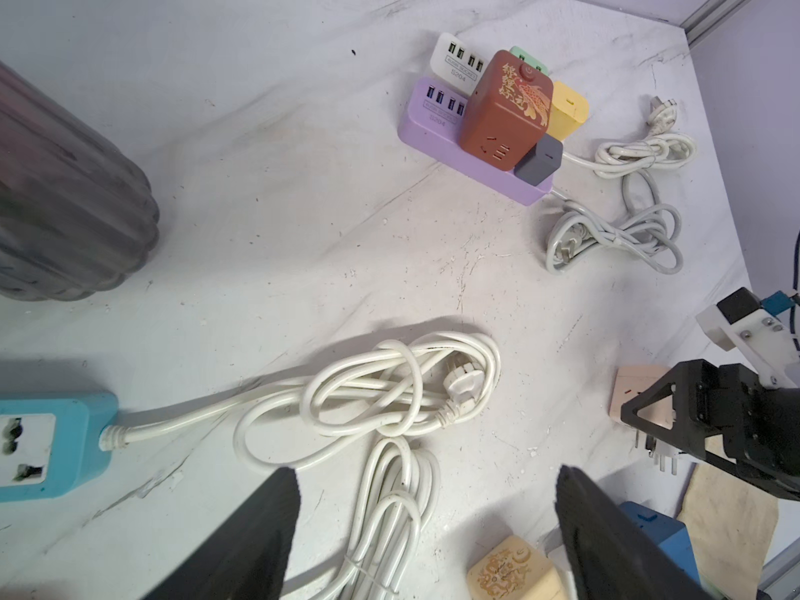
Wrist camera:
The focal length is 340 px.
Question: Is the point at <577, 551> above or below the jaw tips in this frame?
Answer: below

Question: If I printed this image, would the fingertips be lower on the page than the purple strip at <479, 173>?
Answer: yes

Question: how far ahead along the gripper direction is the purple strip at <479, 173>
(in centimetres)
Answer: 28.7 centimetres

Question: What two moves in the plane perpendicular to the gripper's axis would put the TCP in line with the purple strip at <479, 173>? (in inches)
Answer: 1.8 inches to the right, then 1.5 inches up

